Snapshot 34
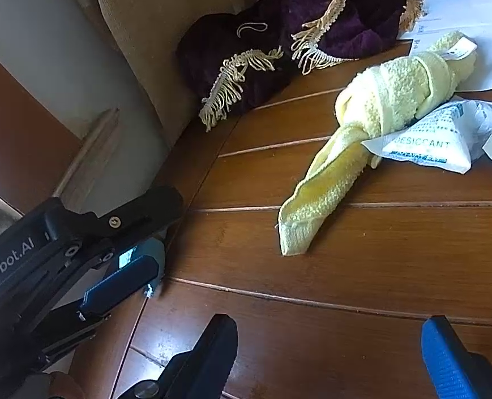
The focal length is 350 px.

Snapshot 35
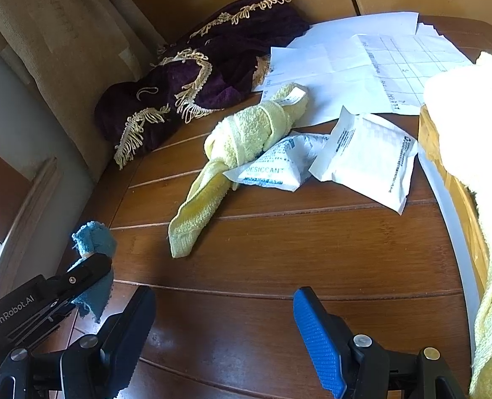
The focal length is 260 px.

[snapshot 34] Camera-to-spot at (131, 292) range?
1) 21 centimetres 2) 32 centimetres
1

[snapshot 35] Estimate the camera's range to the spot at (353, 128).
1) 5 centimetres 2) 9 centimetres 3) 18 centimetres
3

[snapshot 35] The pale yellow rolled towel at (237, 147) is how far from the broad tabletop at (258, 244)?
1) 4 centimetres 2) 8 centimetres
2

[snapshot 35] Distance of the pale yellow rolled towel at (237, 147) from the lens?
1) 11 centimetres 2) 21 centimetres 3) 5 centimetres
2

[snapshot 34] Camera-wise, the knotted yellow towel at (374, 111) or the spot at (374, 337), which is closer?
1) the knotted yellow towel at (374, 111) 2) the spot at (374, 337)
2

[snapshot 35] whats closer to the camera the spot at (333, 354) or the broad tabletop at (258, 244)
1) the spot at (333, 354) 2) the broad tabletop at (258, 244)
1

